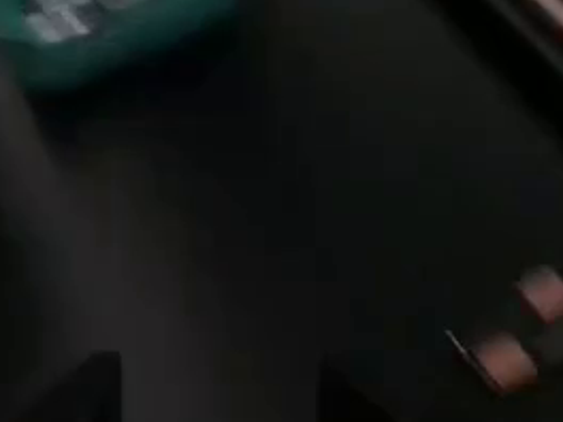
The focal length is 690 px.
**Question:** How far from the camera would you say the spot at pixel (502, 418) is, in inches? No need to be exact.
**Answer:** Close to 11 inches.

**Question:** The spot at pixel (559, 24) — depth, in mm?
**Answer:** About 365 millimetres from the camera.

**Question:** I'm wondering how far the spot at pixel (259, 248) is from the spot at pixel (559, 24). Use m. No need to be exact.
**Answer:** Best guess: 0.18 metres.

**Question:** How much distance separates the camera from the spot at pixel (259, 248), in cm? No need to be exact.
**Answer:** The camera is 33 centimetres from the spot at pixel (259, 248).

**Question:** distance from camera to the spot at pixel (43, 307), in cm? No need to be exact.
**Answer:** 32 centimetres.

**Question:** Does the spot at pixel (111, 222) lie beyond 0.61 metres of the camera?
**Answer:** No

